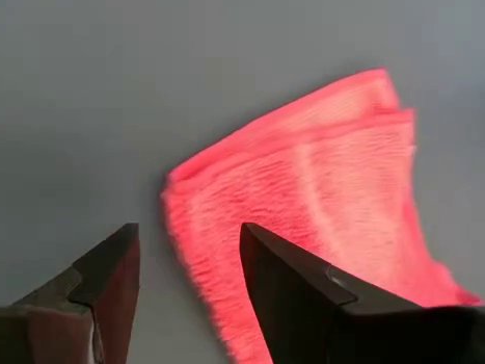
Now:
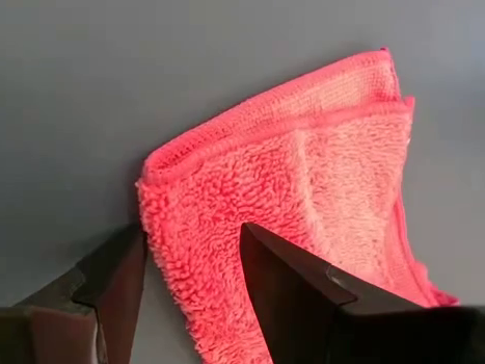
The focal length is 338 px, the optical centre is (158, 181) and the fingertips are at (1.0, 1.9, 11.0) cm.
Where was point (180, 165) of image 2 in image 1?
[198, 177]
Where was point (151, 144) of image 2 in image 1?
[170, 162]
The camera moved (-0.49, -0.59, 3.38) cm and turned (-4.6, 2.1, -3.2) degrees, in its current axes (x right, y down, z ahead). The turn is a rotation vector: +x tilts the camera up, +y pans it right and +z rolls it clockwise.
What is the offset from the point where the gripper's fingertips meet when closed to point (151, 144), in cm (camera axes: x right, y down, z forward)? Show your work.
Match in image 1: (170, 162)
Lens distortion: small
Corrected for the turn = (170, 162) rotated by (4.6, -2.1, 3.2) degrees = (159, 135)
Shift in y = 135 − 144 = -9 px, too small to triangulate
Depth ≈ 10.1 cm
Right of the camera = (x − centre x) × depth / focal length = (151 − 158) × 10.1 / 338 = -0.2 cm
Down from the camera = (y − centre y) × depth / focal length = (144 − 181) × 10.1 / 338 = -1.1 cm
Offset = (right, down, depth) − fingertips = (-0.2, -1.1, 10.1) − (1.0, 1.9, 11.0) = (-1.2, -3.0, -0.9) cm
Would the fingertips close on that exact spot? no
